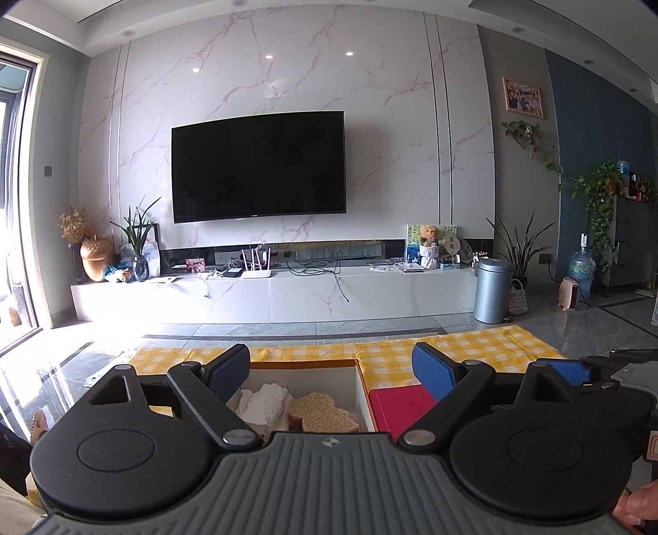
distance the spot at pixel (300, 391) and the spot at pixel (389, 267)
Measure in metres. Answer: 1.625 m
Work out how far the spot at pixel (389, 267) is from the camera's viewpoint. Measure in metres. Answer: 2.042 m
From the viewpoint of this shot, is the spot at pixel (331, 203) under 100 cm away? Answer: No
